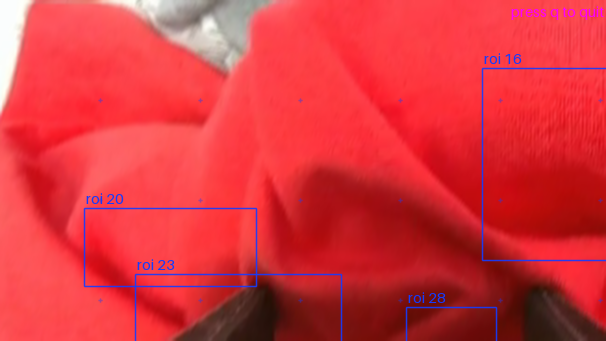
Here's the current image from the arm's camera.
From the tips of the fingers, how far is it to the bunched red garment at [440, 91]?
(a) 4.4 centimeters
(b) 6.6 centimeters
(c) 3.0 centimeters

(a)

